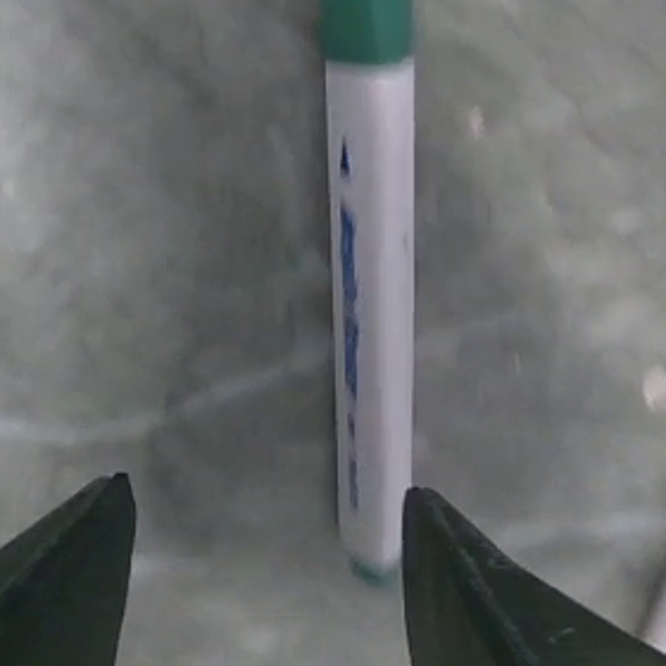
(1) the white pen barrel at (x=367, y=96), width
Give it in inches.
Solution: 0.5 inches
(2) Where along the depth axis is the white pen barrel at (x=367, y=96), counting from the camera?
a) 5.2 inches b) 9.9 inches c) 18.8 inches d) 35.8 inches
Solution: a) 5.2 inches
